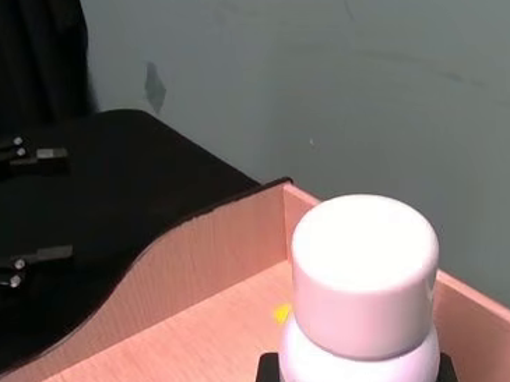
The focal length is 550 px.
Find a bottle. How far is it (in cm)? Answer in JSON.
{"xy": [358, 350], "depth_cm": 12.0}
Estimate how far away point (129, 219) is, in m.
0.545
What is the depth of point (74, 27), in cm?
86.0
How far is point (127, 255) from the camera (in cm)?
49.4
